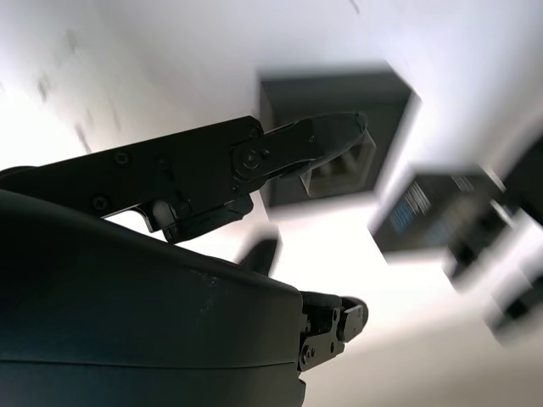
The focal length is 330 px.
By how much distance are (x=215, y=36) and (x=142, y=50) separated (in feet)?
0.128

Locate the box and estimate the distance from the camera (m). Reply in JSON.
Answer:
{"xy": [331, 96], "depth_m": 0.179}

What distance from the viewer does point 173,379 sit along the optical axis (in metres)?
0.062

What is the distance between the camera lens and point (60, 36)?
0.524 feet

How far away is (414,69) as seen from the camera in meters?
0.216

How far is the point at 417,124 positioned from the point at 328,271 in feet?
0.654

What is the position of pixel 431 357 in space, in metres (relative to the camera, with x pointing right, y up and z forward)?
(0.317, -0.318, 0.687)

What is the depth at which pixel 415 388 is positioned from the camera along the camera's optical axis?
658 mm

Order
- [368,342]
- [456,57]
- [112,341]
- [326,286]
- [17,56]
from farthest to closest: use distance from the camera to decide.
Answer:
[368,342] → [326,286] → [456,57] → [17,56] → [112,341]

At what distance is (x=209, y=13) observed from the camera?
168 mm

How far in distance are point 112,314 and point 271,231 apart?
0.254 m

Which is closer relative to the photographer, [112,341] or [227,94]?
[112,341]

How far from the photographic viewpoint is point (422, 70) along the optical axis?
0.218m

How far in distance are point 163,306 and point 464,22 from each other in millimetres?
235

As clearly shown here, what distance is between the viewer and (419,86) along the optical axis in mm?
226

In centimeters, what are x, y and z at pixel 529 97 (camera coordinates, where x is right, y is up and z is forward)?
(19.6, 8.4, 25.8)

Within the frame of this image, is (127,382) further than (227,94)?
No

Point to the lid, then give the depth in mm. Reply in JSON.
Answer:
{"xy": [429, 217], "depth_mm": 274}

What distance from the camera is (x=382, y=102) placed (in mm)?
183
